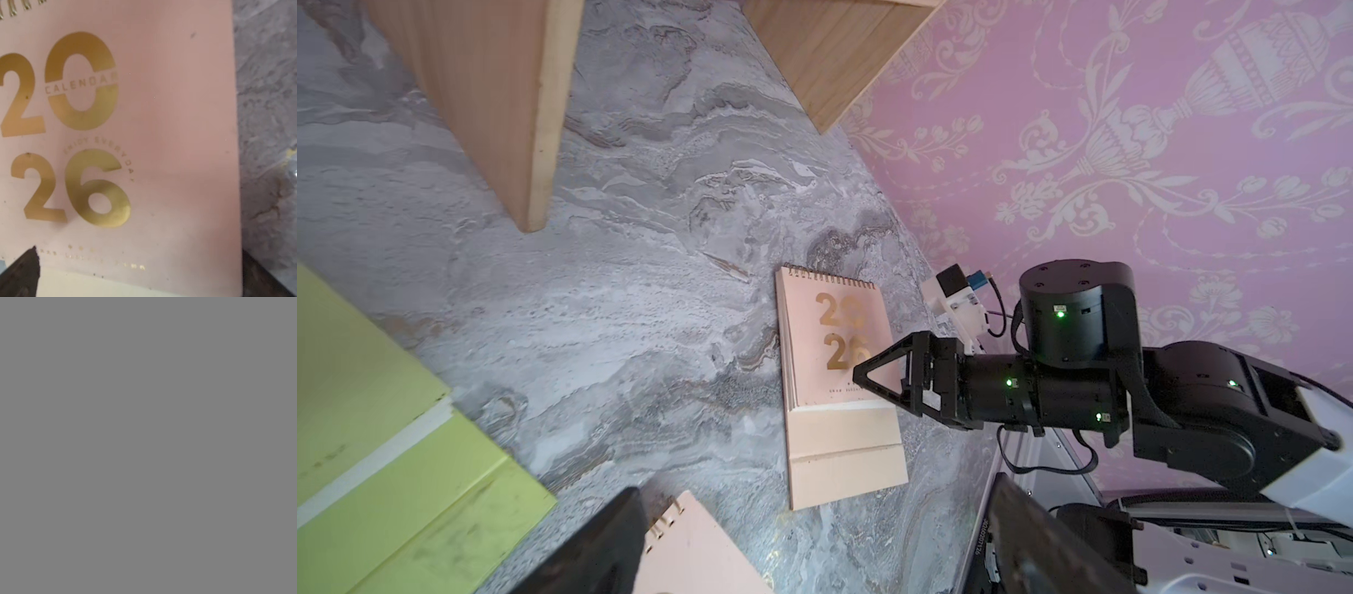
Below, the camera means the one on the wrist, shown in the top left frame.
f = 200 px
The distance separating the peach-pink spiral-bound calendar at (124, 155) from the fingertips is 4.7 centimetres.
